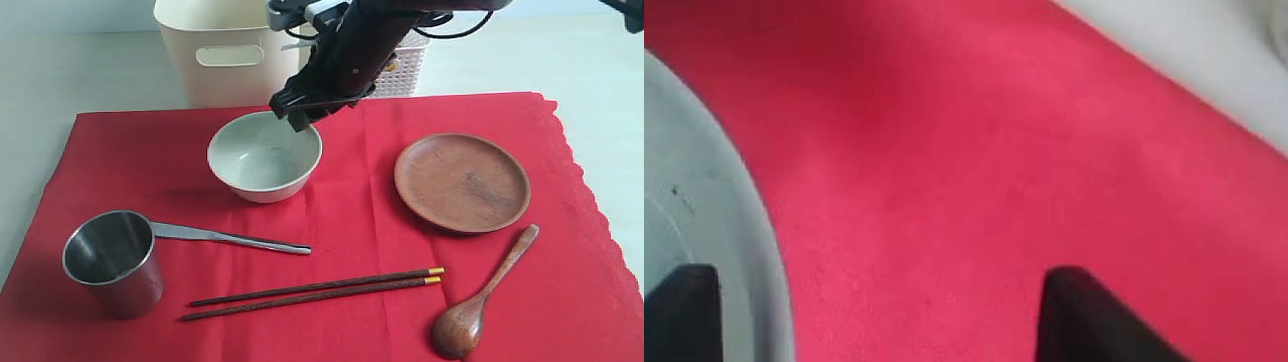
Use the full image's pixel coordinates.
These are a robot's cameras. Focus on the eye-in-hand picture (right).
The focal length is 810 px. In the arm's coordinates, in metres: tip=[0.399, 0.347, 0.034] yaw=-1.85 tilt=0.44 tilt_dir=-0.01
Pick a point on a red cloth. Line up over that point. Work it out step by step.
Red cloth: at (979, 148)
Where the gripper would land: (908, 277)
Gap right in the image ≈ 0.014 m
Gap up in the image ≈ 0.027 m
Image right, in the arm's axes = (cos(yaw), sin(yaw)) = (cos(-1.85), sin(-1.85)) = (-0.276, -0.961)
Image up, in the arm's axes = (-sin(yaw), cos(yaw)) = (0.961, -0.276)
Move = gap right · image right + gap up · image up = 0.014 · (-0.276, -0.961) + 0.027 · (0.961, -0.276) = (0.022, -0.021) m
Goal = tip + move = (0.399, 0.347) + (0.022, -0.021) = (0.421, 0.326) m
Length of the move = √(0.022² + (-0.021)²) = 0.030 m
Lined up before the move (within 0.02 m)? 0.030 ≥ 0.02, so no
